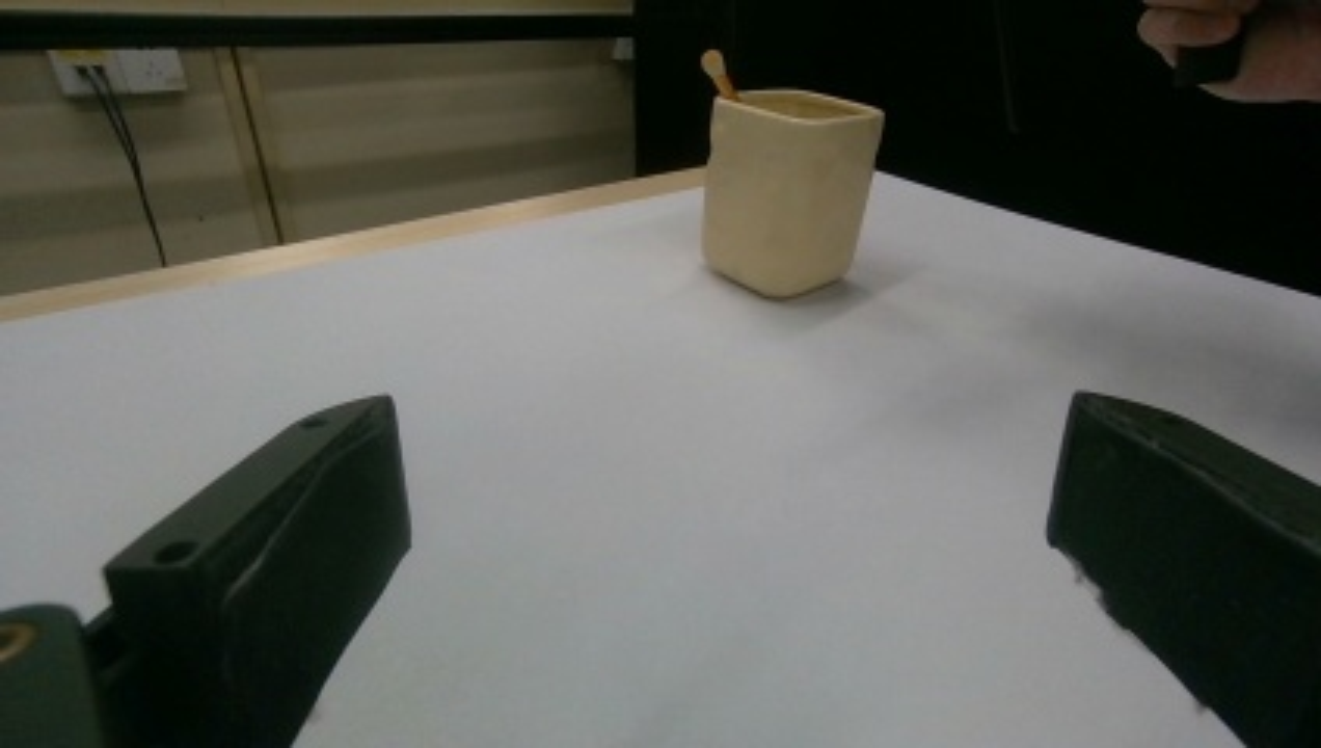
I'm wondering whether the cream square ceramic cup is less wide than 5 centimeters. (yes/no)
Answer: no
